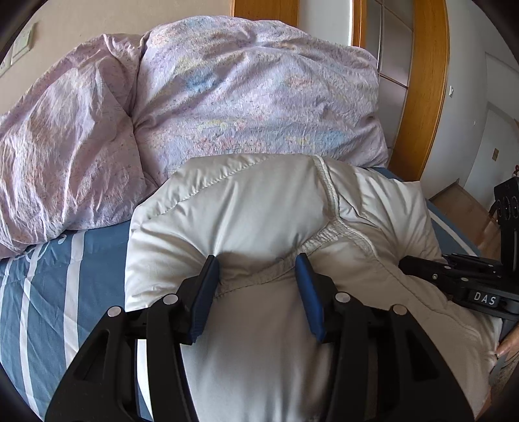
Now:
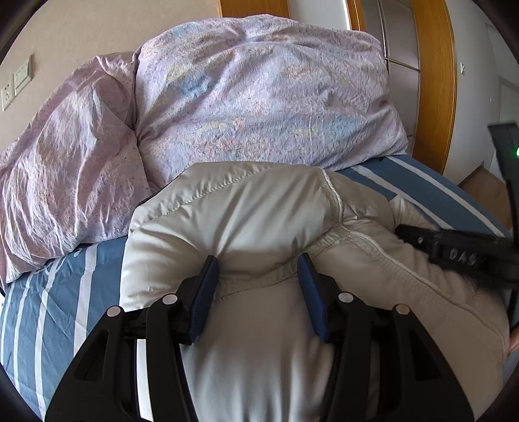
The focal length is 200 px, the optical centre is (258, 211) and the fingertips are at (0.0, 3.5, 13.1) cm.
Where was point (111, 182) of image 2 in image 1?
[106, 168]
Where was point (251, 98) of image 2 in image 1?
[253, 102]
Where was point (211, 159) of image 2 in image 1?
[209, 155]
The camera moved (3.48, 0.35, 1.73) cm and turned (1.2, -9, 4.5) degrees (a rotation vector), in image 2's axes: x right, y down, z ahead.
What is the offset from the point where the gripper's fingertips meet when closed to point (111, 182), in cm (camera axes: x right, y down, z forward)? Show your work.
Same point in image 1: (106, 168)
Lens distortion: noticeable, but triangulation still works here
With the camera's turn undone = (106, 168) rotated by (-1.2, 9, -4.5) degrees = (149, 186)
Shift in x = 149 - 111 = 38 px
Pixels from centre = 149 - 258 = -109 px
Depth = (focal length * move right - pixels from centre * move ahead) / shift = (200 * 3.48 - (-109) * 1.73) / 38 = (696 - (-188.57)) / 38 = 884.57 / 38 = 23.3 cm
Right of the camera: about -21.7 cm
Down from the camera: about -4.3 cm
Offset = (right, down, depth) - fingertips = (-21.7, -4.3, 23.3) - (0.0, 3.5, 13.1) = (-21.7, -7.8, 10.2) cm
Between the fingers? no
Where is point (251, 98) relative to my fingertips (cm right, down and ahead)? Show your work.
Same point in image 1: (253, 102)
Lens distortion: noticeable, but triangulation still works here
With the camera's turn undone = (253, 102) rotated by (-1.2, 9, -4.5) degrees = (276, 106)
Shift in x = 276 - 251 = 25 px
Pixels from centre = 276 - 258 = 18 px
Depth = (focal length * move right - pixels from centre * move ahead) / shift = (200 * 3.48 - 18 * 1.73) / 25 = (696 - 31.14) / 25 = 664.86 / 25 = 26.6 cm
Right of the camera: about -1.0 cm
Down from the camera: about -16.8 cm
Offset = (right, down, depth) - fingertips = (-1.0, -16.8, 26.6) - (0.0, 3.5, 13.1) = (-1.0, -20.3, 13.5) cm
Between the fingers? no
